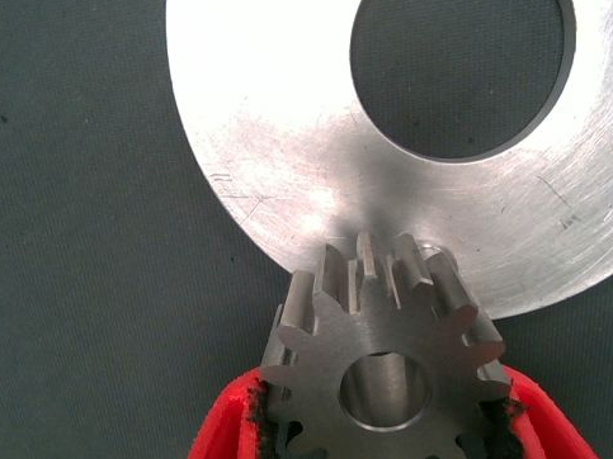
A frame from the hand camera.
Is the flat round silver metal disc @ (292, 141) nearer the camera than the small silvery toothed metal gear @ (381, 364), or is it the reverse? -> the small silvery toothed metal gear
